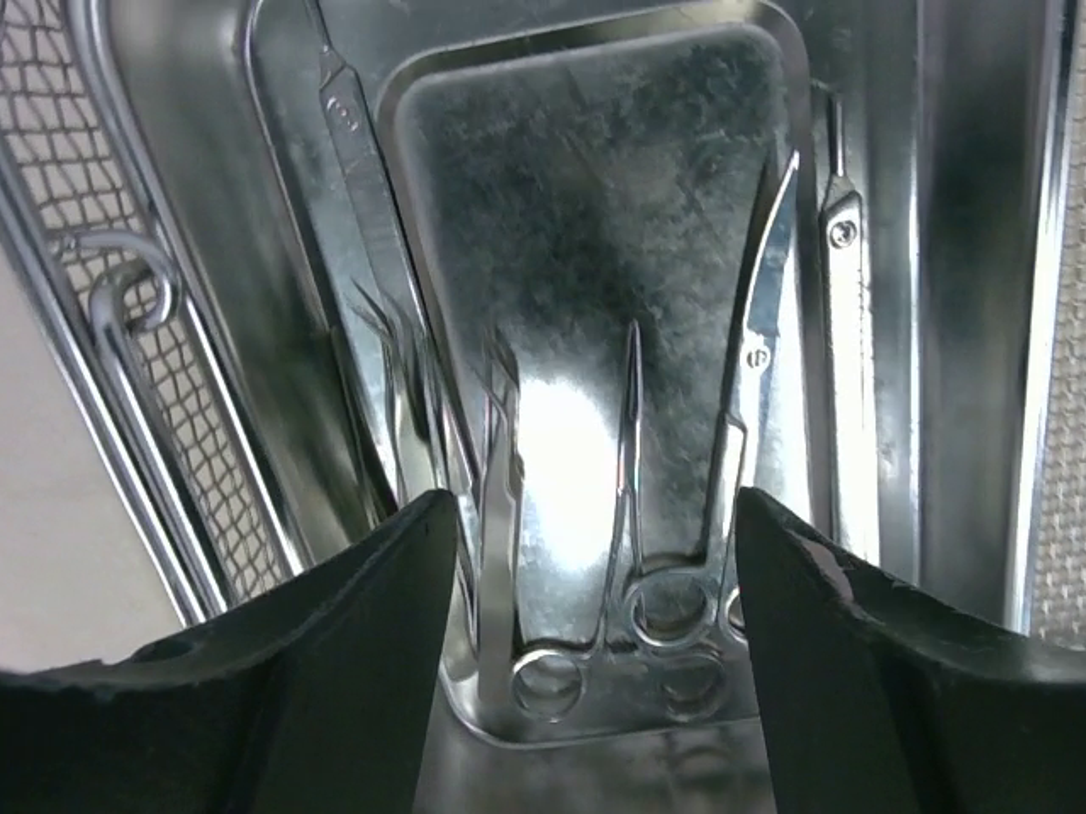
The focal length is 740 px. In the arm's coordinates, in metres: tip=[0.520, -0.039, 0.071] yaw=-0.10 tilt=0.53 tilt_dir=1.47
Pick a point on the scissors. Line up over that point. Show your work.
Scissors: pixel (752, 343)
Going straight down, the gripper lands at: (594, 424)
Error right in the picture ≈ 0.039 m
Error up in the picture ≈ 0.021 m
Picture right, in the arm's axes = (cos(yaw), sin(yaw)) = (cos(-0.10), sin(-0.10)) = (0.995, -0.100)
Picture up, in the arm's axes = (-sin(yaw), cos(yaw)) = (0.100, 0.995)
Move = error right × picture right + error up × picture up = 0.039 × (0.995, -0.100) + 0.021 × (0.100, 0.995) = (0.041, 0.017) m
New position = tip + move = (0.520, -0.039) + (0.041, 0.017) = (0.561, -0.022) m
Distance to move = √(0.041² + 0.017²) = 0.044 m
Lined up before the move (within 0.02 m)? 0.044 ≥ 0.02, so no
